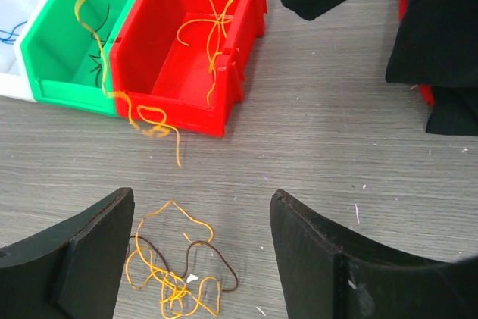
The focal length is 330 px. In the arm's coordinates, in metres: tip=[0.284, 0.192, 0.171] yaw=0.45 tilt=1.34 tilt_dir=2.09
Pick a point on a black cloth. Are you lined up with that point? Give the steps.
Black cloth: at (460, 54)
Going straight down, the gripper lands at: (252, 254)
Gap right in the picture ≈ 0.138 m
Gap up in the picture ≈ 0.077 m
Picture right, in the arm's axes = (cos(yaw), sin(yaw)) = (cos(0.45), sin(0.45)) = (0.900, 0.435)
Picture up, in the arm's axes = (-sin(yaw), cos(yaw)) = (-0.435, 0.900)
Move = gap right * picture right + gap up * picture up = 0.138 * (0.900, 0.435) + 0.077 * (-0.435, 0.900) = (0.091, 0.129) m
New position = tip + move = (0.284, 0.192) + (0.091, 0.129) = (0.375, 0.321) m
Distance to move = sqrt(0.091^2 + 0.129^2) = 0.158 m
Lined up (within 0.02 m)? 0.158 >= 0.02, so no
